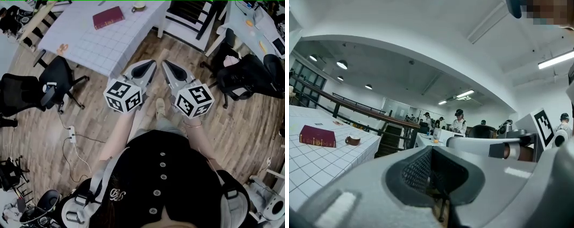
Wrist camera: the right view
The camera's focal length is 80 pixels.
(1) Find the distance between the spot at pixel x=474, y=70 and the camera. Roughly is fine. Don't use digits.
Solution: one hundred fifty-six centimetres
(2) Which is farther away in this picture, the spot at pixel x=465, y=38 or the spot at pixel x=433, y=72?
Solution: the spot at pixel x=433, y=72
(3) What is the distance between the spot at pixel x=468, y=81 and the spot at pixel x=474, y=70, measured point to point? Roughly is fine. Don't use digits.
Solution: thirty-four centimetres
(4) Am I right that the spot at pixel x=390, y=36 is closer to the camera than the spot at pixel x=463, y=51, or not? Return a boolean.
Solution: true
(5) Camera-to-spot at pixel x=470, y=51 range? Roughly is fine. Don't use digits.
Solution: one hundred fifty-nine centimetres
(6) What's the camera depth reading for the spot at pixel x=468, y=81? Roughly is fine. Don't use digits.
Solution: one hundred fifty-nine centimetres
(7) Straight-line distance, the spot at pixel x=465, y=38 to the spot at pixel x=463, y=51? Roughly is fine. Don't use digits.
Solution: sixty centimetres
